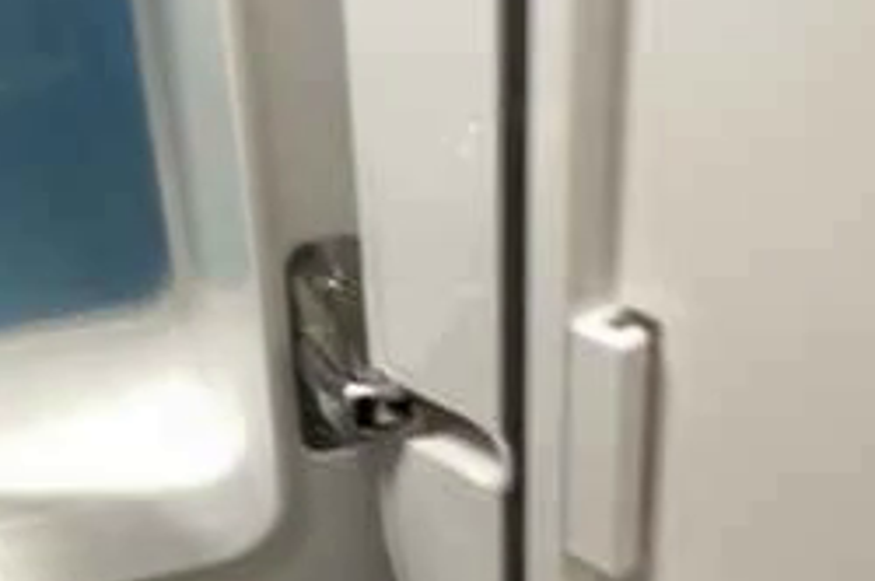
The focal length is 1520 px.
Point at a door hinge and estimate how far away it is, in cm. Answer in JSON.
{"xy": [351, 404], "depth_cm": 20.7}
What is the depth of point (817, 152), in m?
0.144
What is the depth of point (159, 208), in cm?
29.4
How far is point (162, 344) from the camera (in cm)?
28.2
